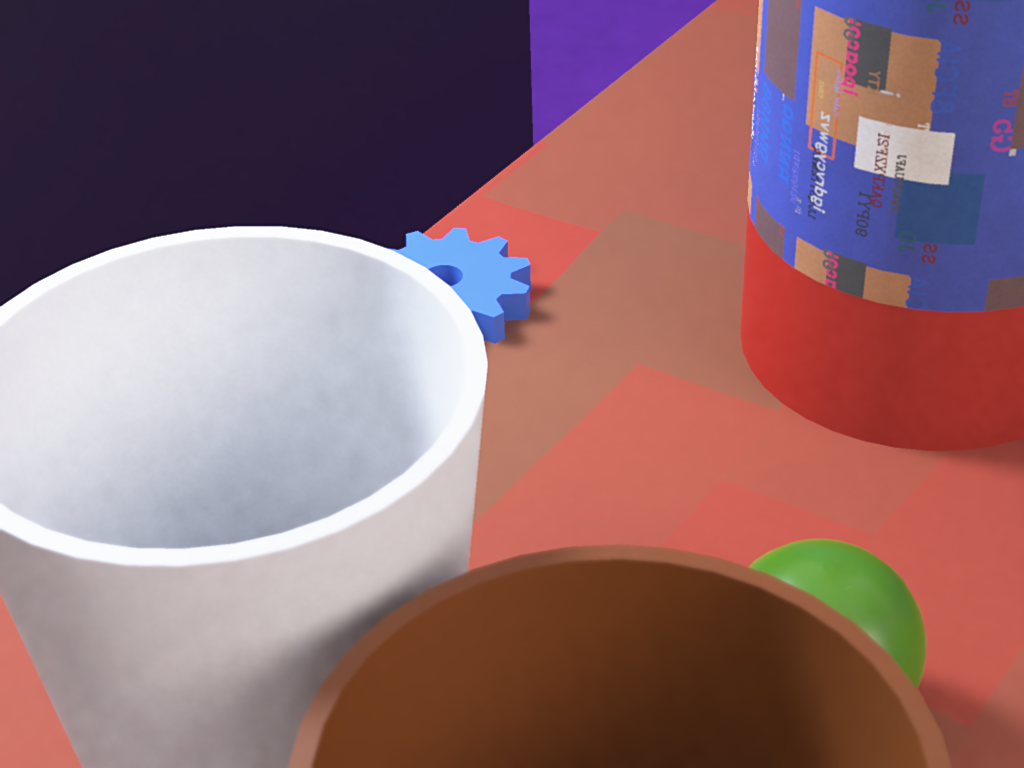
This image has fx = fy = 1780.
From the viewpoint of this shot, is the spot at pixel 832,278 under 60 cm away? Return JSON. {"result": true}
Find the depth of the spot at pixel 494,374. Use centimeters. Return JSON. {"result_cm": 44.7}
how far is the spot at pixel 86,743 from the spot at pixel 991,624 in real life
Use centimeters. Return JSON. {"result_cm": 19.1}
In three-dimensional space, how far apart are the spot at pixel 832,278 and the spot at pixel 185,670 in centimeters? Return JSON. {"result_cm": 20.0}
